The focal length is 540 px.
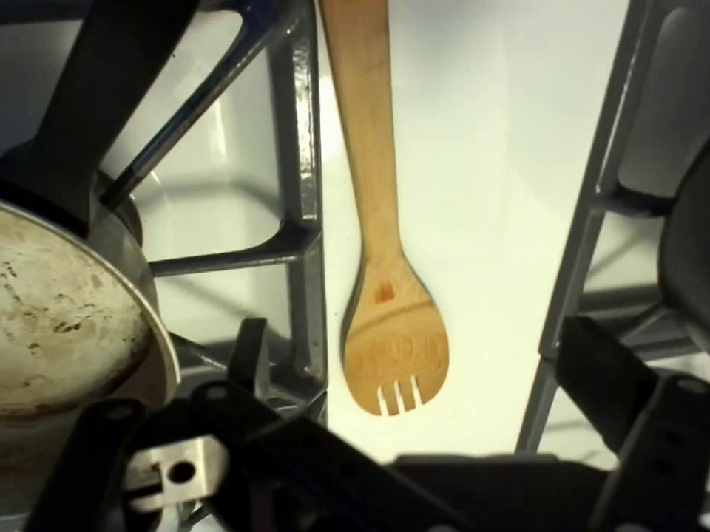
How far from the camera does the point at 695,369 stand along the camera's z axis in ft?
1.411

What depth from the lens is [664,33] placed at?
265mm

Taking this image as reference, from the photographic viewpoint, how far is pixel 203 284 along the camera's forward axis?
298 millimetres

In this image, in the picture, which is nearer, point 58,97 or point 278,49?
point 58,97

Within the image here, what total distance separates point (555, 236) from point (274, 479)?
27.1 cm

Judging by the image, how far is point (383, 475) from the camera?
8.4 centimetres

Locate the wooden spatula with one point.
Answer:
[395, 332]

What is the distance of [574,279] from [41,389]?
29.8 cm

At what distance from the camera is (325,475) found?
83mm

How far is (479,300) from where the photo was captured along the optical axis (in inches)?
13.29

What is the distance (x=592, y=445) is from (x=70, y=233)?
43.0 centimetres

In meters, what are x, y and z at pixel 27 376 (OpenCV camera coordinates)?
(-0.154, 0.052, 0.244)

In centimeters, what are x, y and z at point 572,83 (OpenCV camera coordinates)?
(10.5, -8.9, 27.2)

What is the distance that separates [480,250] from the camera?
316 mm

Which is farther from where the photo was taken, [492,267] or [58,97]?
[492,267]

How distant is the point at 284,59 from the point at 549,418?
1.081ft

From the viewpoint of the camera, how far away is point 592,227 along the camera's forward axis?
0.316m

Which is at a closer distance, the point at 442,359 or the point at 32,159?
the point at 32,159
